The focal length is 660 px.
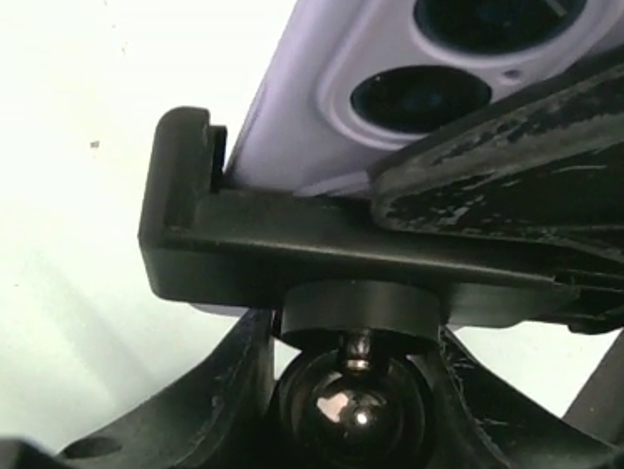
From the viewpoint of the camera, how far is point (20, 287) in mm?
277

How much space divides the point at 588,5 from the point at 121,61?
0.30 m

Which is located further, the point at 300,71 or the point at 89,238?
the point at 89,238

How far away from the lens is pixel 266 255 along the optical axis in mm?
107

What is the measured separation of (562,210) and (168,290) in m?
0.07

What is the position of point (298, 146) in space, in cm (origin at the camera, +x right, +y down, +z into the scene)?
(-0.2, -1.3, 9.7)

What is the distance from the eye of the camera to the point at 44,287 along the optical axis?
0.28 metres

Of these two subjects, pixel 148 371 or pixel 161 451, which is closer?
pixel 161 451

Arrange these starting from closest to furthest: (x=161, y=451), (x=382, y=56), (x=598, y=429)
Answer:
1. (x=161, y=451)
2. (x=382, y=56)
3. (x=598, y=429)

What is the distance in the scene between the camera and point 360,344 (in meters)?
0.11

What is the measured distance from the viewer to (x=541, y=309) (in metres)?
0.12

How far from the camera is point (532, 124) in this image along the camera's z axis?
7.9cm

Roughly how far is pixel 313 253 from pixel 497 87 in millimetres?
41

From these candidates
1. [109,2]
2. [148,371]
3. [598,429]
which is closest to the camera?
[148,371]

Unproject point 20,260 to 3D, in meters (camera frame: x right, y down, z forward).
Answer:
(-0.122, 0.011, 0.282)

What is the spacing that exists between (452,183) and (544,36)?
0.02 m

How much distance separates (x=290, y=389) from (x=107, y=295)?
20.6 centimetres

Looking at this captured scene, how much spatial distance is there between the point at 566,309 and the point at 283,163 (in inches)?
2.92

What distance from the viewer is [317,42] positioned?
0.248ft

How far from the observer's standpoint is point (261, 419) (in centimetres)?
8.5

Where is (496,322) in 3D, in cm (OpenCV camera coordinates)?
(3.7, 1.8, 13.1)

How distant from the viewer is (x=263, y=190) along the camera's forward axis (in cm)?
11.2
